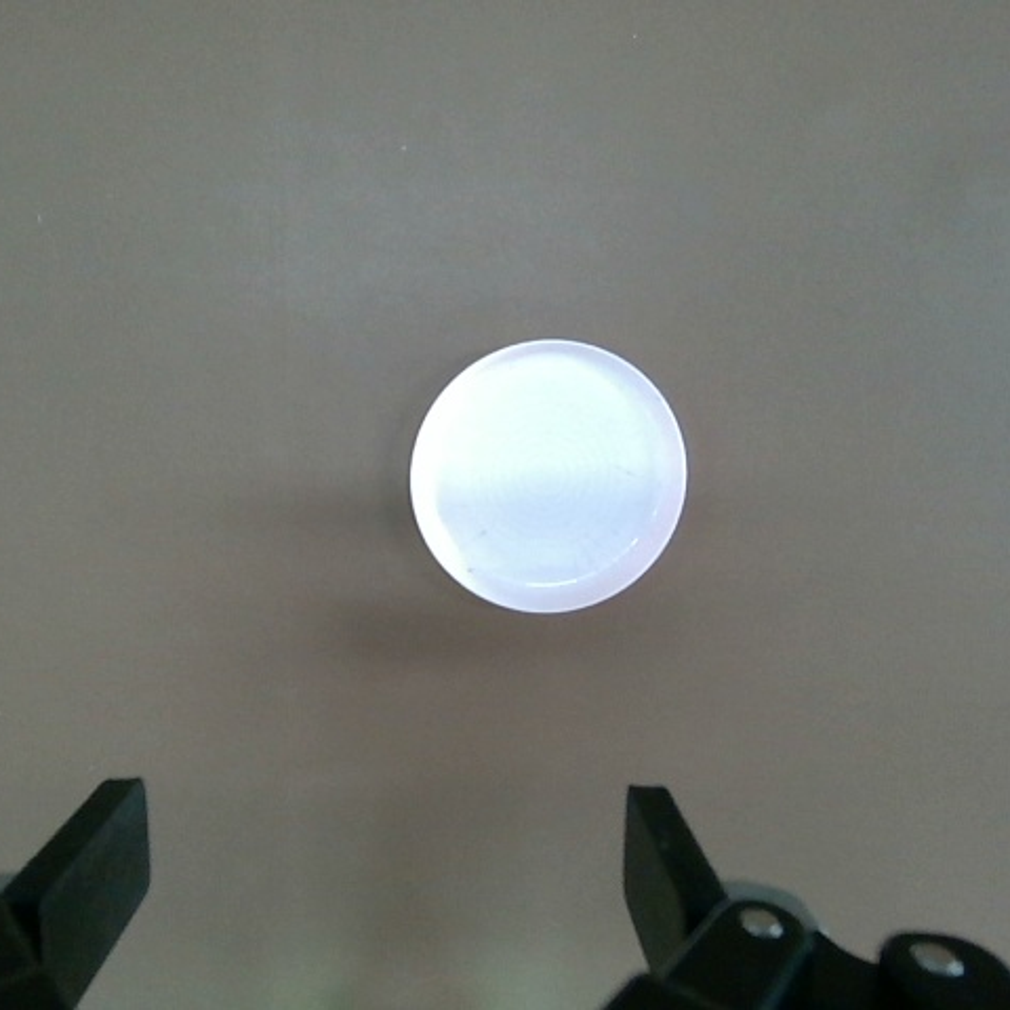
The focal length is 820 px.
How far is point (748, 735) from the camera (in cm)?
59.8
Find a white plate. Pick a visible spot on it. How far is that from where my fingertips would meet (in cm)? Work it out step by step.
Where the fingertips would meet: pixel (393, 805), depth ≈ 16.4 cm
White plate: pixel (548, 468), depth ≈ 55.6 cm
Ahead = object depth - fingertip depth = 55.6 - 16.4 = 39.2 cm
Right of the fingertips ≈ 7.9 cm
Down from the fingertips ≈ -8.7 cm
Total distance = sqrt(ahead^2 + right^2 + down^2) = sqrt(39.2^2 + 7.9^2 + (-8.7)^2) = 40.9 cm
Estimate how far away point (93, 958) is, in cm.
12.5
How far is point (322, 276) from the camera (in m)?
0.536
